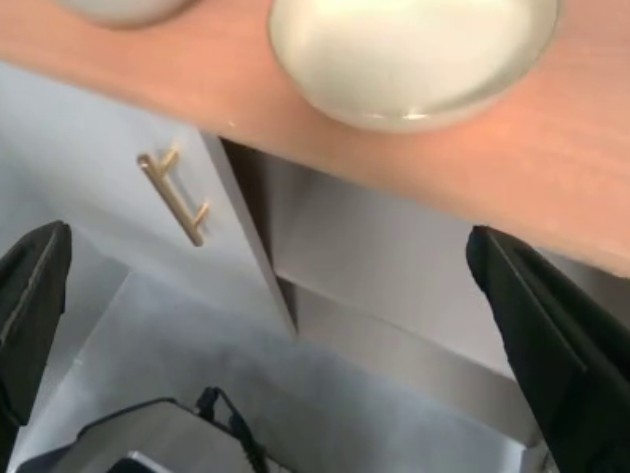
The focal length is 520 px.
the spot at (116, 285) depth value: 109.1 cm
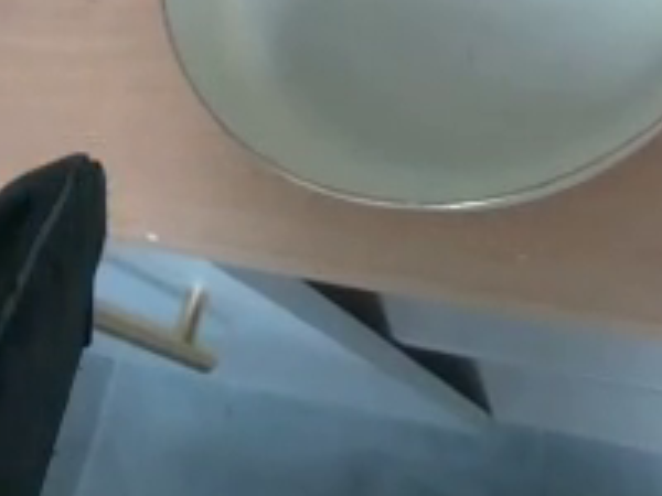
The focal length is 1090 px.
the spot at (329, 444) depth value: 105.8 cm
